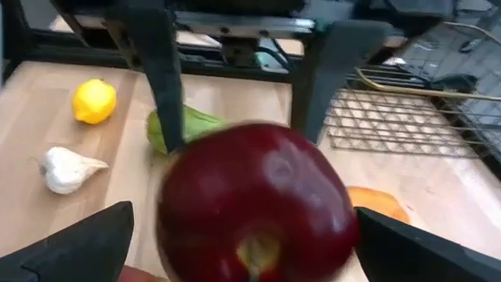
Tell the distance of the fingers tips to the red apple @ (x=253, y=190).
Around 31mm, I'd say.
